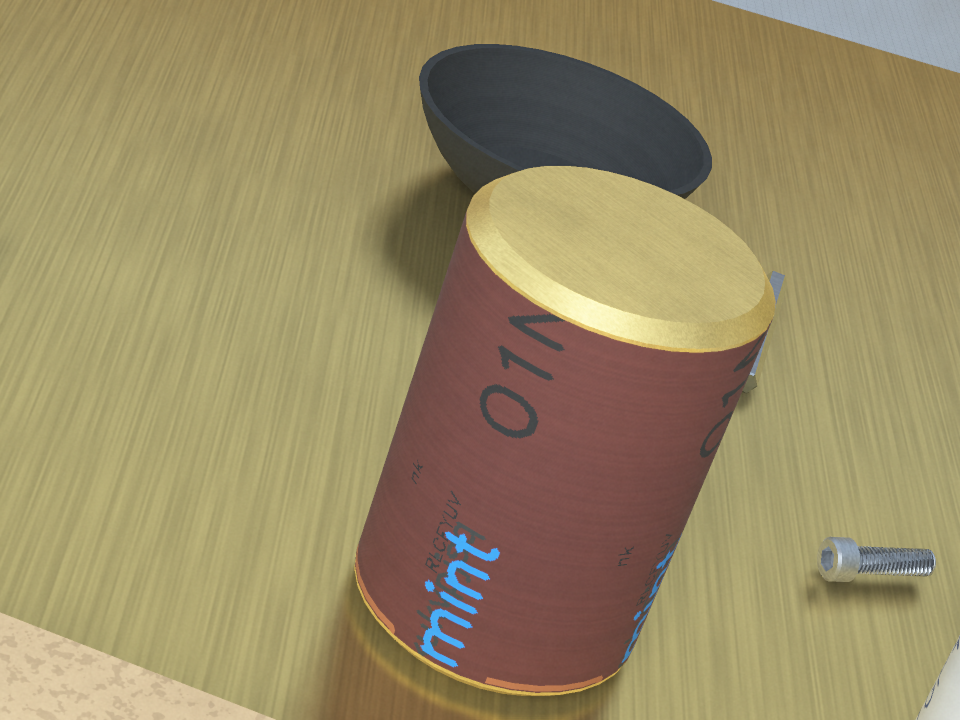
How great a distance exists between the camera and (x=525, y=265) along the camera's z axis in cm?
46.8

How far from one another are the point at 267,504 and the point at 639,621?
0.10 metres

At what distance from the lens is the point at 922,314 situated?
0.76 m

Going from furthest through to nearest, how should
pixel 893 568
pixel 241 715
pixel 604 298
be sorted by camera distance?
pixel 893 568 > pixel 604 298 > pixel 241 715

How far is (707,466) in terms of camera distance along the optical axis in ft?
1.65

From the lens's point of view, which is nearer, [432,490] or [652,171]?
[432,490]

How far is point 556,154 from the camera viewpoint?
2.518 feet

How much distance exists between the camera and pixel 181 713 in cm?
42.1

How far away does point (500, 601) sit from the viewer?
1.639ft

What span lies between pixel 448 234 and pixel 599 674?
0.721ft

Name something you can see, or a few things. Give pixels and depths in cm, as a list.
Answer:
- can (558, 427): 47.4 cm
- bolt (870, 560): 59.8 cm

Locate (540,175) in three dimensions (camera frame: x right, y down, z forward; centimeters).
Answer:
(1.4, -4.3, 50.5)

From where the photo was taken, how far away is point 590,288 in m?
0.47

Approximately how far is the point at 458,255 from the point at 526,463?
50mm

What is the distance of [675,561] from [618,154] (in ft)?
0.72

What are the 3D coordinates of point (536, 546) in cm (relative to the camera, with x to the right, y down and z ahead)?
(1.3, 4.2, 49.0)

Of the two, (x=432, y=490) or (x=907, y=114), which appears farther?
(x=907, y=114)

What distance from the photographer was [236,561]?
0.53 m
